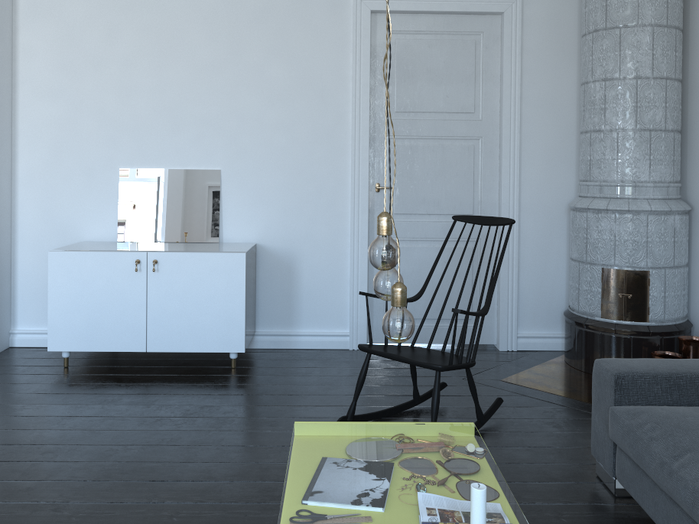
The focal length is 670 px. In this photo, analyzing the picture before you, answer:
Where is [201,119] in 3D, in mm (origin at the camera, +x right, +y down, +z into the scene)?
(-1024, -980, 4570)

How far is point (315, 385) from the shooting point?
4012 mm

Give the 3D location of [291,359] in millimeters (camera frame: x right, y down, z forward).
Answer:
(-379, 630, 4535)

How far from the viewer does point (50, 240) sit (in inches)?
184

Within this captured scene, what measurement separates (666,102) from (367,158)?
1.91 metres

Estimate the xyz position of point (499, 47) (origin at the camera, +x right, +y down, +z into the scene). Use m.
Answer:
(1.05, -1.51, 4.60)

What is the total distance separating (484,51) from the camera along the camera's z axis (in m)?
4.60

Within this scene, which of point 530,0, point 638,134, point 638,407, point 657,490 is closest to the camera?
point 657,490

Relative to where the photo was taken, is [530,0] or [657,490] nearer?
[657,490]

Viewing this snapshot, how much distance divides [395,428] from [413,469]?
656 mm

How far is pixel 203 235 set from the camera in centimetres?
463

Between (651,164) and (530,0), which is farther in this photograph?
(530,0)

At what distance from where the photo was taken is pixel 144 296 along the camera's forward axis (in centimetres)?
416

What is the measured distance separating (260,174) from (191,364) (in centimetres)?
133

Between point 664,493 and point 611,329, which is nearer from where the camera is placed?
point 664,493

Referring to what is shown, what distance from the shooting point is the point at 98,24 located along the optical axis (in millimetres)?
4469

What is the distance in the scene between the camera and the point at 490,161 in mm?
4699

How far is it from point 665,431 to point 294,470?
7313 millimetres

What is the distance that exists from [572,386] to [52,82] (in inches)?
153

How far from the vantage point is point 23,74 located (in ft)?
14.8

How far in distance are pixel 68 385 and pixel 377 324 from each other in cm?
202

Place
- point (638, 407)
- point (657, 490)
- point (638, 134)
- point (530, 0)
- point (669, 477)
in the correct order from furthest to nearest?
1. point (530, 0)
2. point (638, 134)
3. point (638, 407)
4. point (657, 490)
5. point (669, 477)

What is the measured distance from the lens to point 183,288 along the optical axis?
416 centimetres
